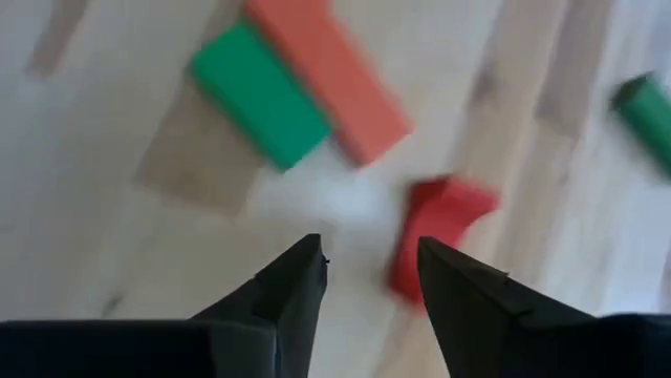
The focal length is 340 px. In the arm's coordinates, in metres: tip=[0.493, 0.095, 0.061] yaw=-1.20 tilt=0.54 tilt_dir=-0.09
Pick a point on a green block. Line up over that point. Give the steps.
Green block: pixel (245, 79)
Going straight down, the gripper lands at: (331, 241)
Offset right in the image ≈ -0.042 m
Offset up in the image ≈ 0.068 m
Image right, in the arm's axes = (cos(yaw), sin(yaw)) = (cos(-1.20), sin(-1.20)) = (0.362, -0.932)
Image up, in the arm's axes = (-sin(yaw), cos(yaw)) = (0.932, 0.362)
Move = offset right · image right + offset up · image up = -0.042 · (0.362, -0.932) + 0.068 · (0.932, 0.362) = (0.048, 0.064) m
Goal = tip + move = (0.493, 0.095) + (0.048, 0.064) = (0.541, 0.159) m
Distance to move = √(0.048² + 0.064²) = 0.080 m
Lined up before the move (within 0.02 m)? 0.080 ≥ 0.02, so no
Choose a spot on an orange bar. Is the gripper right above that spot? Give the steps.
Orange bar: pixel (297, 24)
Going straight down, the gripper lands at: (331, 241)
Offset right in the image ≈ -0.022 m
Offset up in the image ≈ 0.094 m
Image right, in the arm's axes = (cos(yaw), sin(yaw)) = (cos(-1.20), sin(-1.20)) = (0.362, -0.932)
Image up, in the arm's axes = (-sin(yaw), cos(yaw)) = (0.932, 0.362)
Move = offset right · image right + offset up · image up = -0.022 · (0.362, -0.932) + 0.094 · (0.932, 0.362) = (0.080, 0.055) m
Goal = tip + move = (0.493, 0.095) + (0.080, 0.055) = (0.573, 0.150) m
Distance to move = √(0.080² + 0.055²) = 0.097 m
Lined up (within 0.02 m)? 0.097 ≥ 0.02, so no
